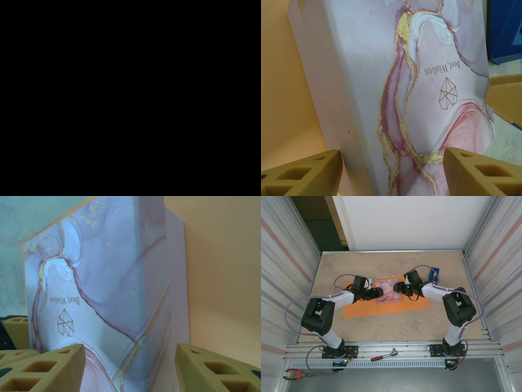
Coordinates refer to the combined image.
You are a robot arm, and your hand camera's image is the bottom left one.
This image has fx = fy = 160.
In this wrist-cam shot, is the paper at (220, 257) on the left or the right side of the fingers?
right
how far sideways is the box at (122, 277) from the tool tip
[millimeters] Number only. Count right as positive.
-4
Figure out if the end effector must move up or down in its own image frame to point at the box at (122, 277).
up
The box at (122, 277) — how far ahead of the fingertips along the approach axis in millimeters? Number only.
10
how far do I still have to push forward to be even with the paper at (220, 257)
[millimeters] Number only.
47
